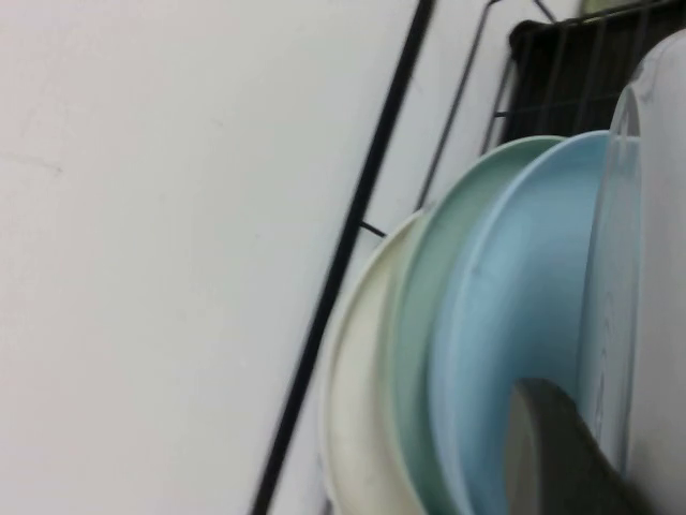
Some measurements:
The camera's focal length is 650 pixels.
- farther object (the spot at (190,387) | the blue plate located at (516,322)): spot at (190,387)
- the spot at (591,180) camera depth (inches): 10.8
- larger camera distance the spot at (537,313) or the spot at (184,232): spot at (184,232)
- direct distance the blue plate located at (516,322)–the spot at (548,499) (inches): 7.2
